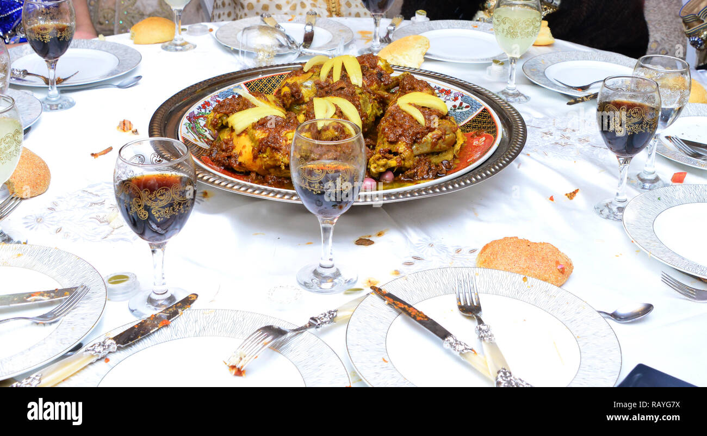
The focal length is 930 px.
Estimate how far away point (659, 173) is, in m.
1.261
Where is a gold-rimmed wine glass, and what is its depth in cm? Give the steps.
Pixel: (327, 190)
Opposite edges: (325, 292), (328, 119)
Apparent size = √((328 - 325)² + (292 - 119)²) = 173 px
Actual size ≈ 17.7 cm
Distance from the camera = focal length · actual size / apparent size = 930 · 17.7 / 173 = 95.2 cm
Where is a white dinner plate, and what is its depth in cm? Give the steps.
Pixel: (207, 355)
Opposite edges: (59, 385), (336, 355)
Apparent size = √((336 - 59)² + (385 - 355)²) = 279 px
Actual size ≈ 25.7 cm
Distance from the camera = focal length · actual size / apparent size = 930 · 25.7 / 279 = 85.7 cm
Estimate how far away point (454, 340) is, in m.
0.883
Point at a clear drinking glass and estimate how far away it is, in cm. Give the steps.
Pixel: (155, 207)
Opposite edges: (154, 138), (155, 311)
Apparent size = √((155 - 154)² + (311 - 138)²) = 173 px
Actual size ≈ 17.1 cm
Distance from the camera = focal length · actual size / apparent size = 930 · 17.1 / 173 = 91.9 cm
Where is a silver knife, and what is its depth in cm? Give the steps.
Pixel: (105, 346)
Opposite edges: (12, 386), (197, 295)
Apparent size = √((197 - 12)² + (386 - 295)²) = 206 px
Actual size ≈ 19.0 cm
Distance from the camera = focal length · actual size / apparent size = 930 · 19.0 / 206 = 85.8 cm
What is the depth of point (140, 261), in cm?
104.2
